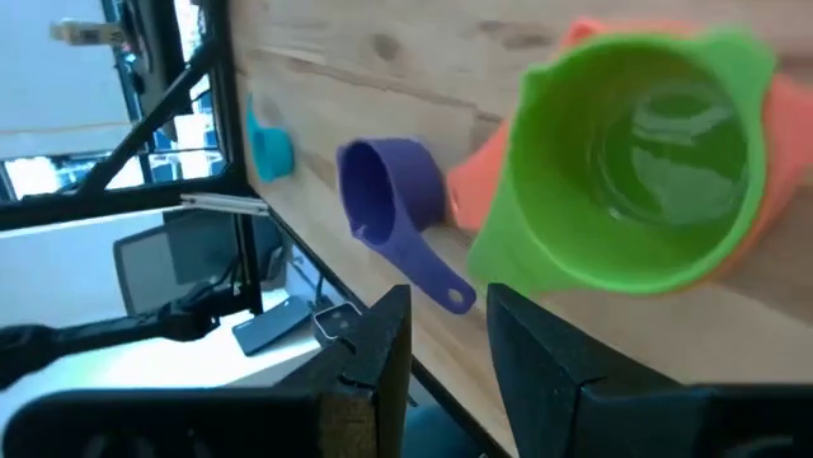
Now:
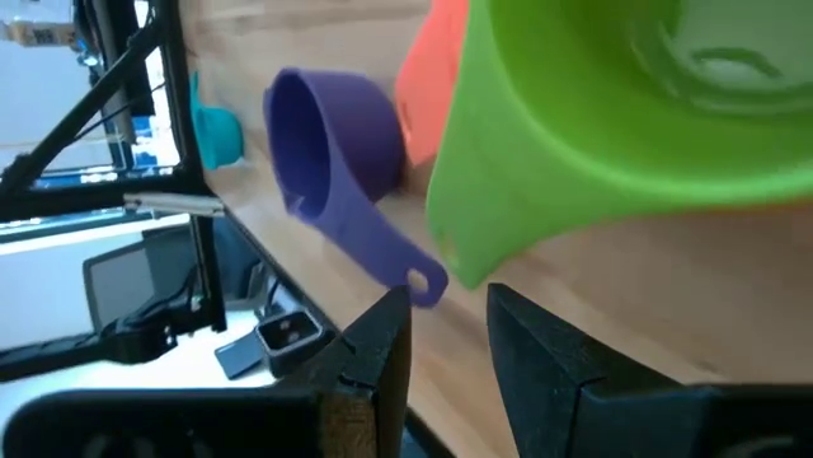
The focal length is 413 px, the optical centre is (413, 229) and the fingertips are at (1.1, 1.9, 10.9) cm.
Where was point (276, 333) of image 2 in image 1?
[329, 321]
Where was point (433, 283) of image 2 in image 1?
[466, 299]
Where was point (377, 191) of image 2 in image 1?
[425, 227]
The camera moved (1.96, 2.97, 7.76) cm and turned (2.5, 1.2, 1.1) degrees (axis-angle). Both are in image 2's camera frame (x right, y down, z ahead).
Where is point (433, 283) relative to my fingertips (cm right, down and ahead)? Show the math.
In image 1: (466, 299)
Lens distortion: small
Corrected for the turn = (466, 299) rotated by (-2.5, -1.2, -1.1) degrees = (459, 317)
Shift in y = 317 - 283 = 34 px
Pixels from centre = 317 - 229 = 88 px
Depth = (focal length * move down - pixels from centre * move ahead) / shift = (413 * 2.97 - 88 * 7.76) / 34 = (1226.61 - 682.88) / 34 = 543.73 / 34 = 16.0 cm
Right of the camera = (x - centre x) * depth / focal length = (433 - 413) * 16.0 / 413 = 0.8 cm
Down from the camera = (y - centre y) * depth / focal length = (283 - 229) * 16.0 / 413 = 2.1 cm
Offset = (right, down, depth) - fingertips = (0.8, 2.1, 16.0) - (1.1, 1.9, 10.9) = (-0.3, 0.2, 5.1) cm
If I closed now, would that point be between the fingertips? no
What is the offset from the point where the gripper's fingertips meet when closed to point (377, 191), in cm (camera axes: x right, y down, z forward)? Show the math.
In image 1: (425, 227)
Lens distortion: small
Corrected for the turn = (425, 227) rotated by (-2.5, -1.2, -1.1) degrees = (416, 245)
Shift in y = 245 - 191 = 54 px
Pixels from centre = 245 - 229 = 16 px
Depth = (focal length * move down - pixels from centre * move ahead) / shift = (413 * 2.97 - 16 * 7.76) / 54 = (1226.61 - 124.16) / 54 = 1102.45 / 54 = 20.4 cm
Right of the camera = (x - centre x) * depth / focal length = (377 - 413) * 20.4 / 413 = -1.8 cm
Down from the camera = (y - centre y) * depth / focal length = (191 - 229) * 20.4 / 413 = -1.9 cm
Offset = (right, down, depth) - fingertips = (-1.8, -1.9, 20.4) - (1.1, 1.9, 10.9) = (-2.9, -3.8, 9.5) cm
If I closed now, would that point be between the fingertips? no
